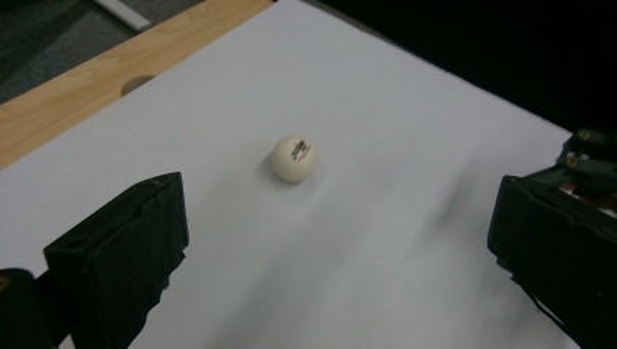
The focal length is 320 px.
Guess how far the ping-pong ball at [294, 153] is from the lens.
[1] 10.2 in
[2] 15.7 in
1
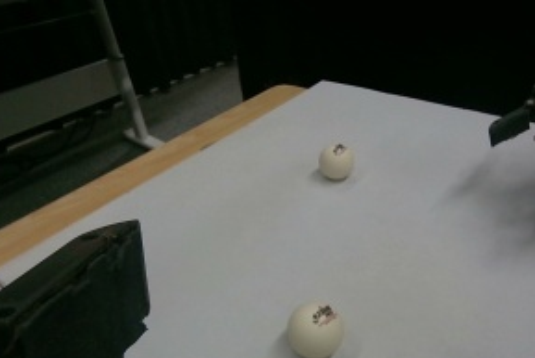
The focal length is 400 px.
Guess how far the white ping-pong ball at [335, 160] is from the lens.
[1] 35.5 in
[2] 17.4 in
2
